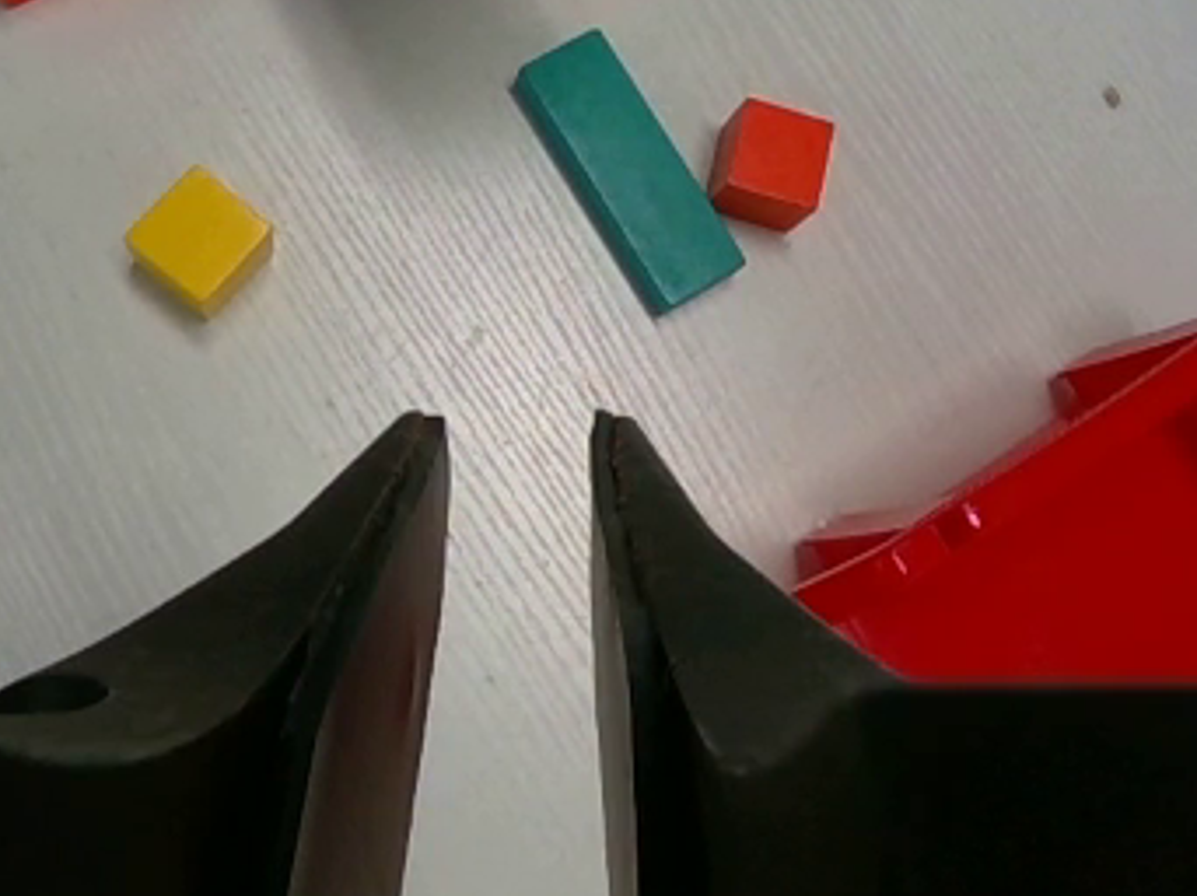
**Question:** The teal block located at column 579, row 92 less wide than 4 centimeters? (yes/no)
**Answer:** Yes.

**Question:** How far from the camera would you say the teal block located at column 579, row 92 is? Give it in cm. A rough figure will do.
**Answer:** 36

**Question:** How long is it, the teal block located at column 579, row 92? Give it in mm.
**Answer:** 74

